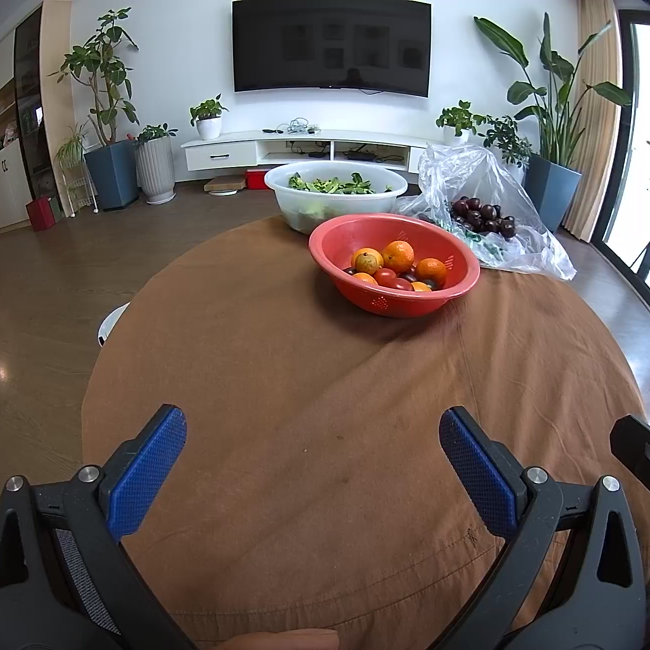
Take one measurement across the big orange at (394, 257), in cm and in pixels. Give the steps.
Actual size: about 3.8 cm
Opposite edges: (383, 259), (414, 254)
Size in the image = sqrt((414 - 383)^2 + (259 - 254)^2) = 31 px
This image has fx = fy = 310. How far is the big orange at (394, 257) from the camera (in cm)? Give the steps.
Depth = focal length * actual size / size in the image = 310 * 3.8 / 31 = 38.0 cm
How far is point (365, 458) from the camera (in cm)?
20.7
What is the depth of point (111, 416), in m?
0.225
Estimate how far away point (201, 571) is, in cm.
13.8
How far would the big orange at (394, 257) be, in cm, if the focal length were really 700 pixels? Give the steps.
Depth = focal length * actual size / size in the image = 700 * 3.8 / 31 = 85.8 cm
